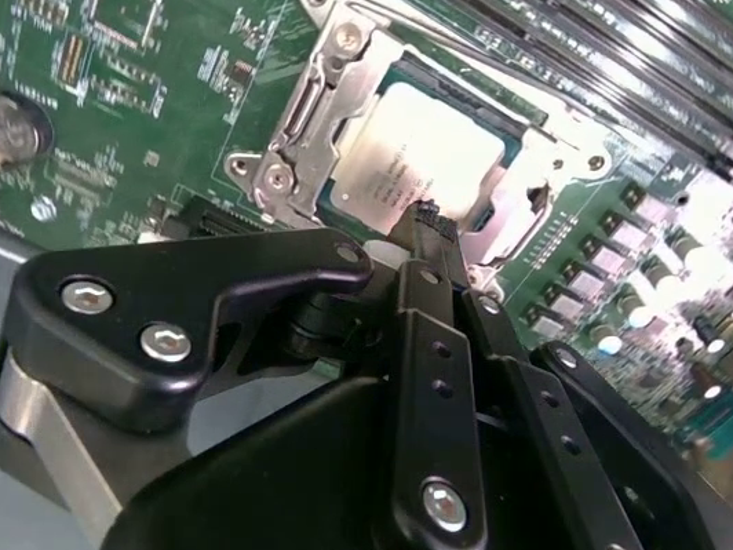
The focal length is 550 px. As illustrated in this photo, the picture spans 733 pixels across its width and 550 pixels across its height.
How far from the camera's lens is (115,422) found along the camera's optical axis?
0.072m

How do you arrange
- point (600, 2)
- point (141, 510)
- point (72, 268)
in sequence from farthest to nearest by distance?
point (600, 2), point (72, 268), point (141, 510)

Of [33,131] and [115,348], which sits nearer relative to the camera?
[115,348]

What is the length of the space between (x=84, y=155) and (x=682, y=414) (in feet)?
0.780

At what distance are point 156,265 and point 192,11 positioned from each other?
97mm

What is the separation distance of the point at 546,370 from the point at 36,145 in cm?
15.9

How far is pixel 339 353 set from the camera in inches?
4.55

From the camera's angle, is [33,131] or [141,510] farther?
[33,131]

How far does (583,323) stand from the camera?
0.635 ft

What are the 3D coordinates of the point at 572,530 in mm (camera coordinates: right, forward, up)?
(27, 70, -33)

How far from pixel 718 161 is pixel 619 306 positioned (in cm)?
5.7

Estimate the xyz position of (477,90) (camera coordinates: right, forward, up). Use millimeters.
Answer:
(32, 153, 52)

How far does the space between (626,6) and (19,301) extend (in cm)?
15.1

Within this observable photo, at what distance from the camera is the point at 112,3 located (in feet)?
0.493

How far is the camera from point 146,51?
0.156 metres

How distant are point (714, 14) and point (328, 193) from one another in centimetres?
11.6

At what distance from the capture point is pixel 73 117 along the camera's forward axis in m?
0.168

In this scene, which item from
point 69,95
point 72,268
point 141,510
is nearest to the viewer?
point 141,510

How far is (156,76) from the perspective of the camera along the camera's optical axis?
159 mm

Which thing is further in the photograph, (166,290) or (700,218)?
(700,218)

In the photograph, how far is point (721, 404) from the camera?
0.205m

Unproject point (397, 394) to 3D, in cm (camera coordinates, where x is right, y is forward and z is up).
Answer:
(0.5, 8.1, -1.8)

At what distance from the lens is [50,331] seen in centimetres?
6.8
